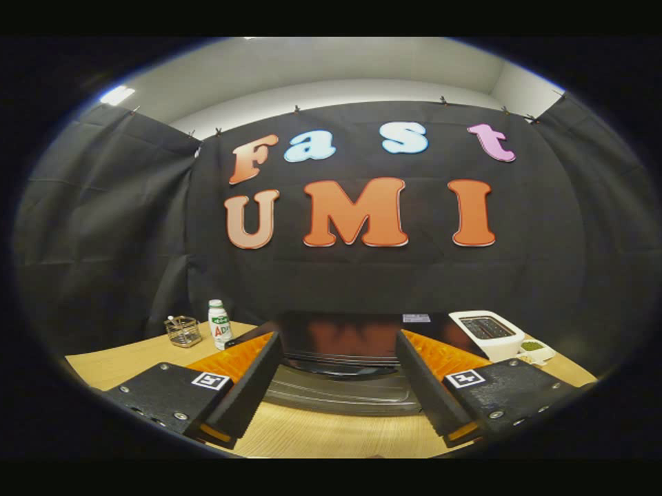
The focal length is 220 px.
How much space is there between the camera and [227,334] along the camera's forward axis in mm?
550

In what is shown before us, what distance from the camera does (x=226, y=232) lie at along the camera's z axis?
93.8 cm

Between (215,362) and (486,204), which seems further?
(486,204)

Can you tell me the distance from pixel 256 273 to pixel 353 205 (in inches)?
19.70

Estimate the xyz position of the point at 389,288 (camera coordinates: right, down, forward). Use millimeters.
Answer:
(198, 160, 728)

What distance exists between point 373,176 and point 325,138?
28.6 cm

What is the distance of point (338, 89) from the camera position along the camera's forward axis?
0.893 meters

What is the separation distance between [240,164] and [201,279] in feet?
2.248

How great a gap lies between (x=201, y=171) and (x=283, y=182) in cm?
57.5

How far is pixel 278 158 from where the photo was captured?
0.858 meters

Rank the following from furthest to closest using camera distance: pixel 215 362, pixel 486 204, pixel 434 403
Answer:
pixel 486 204 > pixel 215 362 > pixel 434 403

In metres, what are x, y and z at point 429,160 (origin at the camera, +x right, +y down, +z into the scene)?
(0.349, -0.363, 0.684)

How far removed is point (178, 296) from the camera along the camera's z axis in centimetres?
92.9

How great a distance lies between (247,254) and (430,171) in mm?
809

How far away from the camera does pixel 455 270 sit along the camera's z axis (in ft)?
2.166

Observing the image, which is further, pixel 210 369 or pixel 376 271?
pixel 376 271

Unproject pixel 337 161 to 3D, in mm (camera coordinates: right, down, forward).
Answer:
(22, -376, 782)

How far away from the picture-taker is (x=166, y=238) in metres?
0.921

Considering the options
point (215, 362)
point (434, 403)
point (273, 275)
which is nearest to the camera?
point (434, 403)

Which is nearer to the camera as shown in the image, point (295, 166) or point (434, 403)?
point (434, 403)

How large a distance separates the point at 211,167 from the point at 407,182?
97.4 centimetres

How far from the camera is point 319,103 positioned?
92.6 cm

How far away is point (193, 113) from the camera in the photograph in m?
1.288
